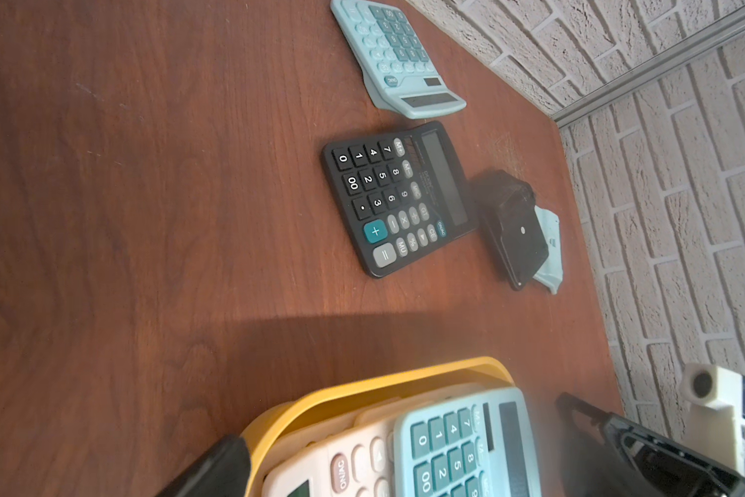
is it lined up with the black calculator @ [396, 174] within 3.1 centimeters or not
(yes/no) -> Yes.
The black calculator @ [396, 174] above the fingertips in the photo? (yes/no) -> Yes.
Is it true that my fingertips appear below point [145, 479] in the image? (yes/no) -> No.
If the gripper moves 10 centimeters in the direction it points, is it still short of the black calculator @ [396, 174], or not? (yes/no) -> Yes.
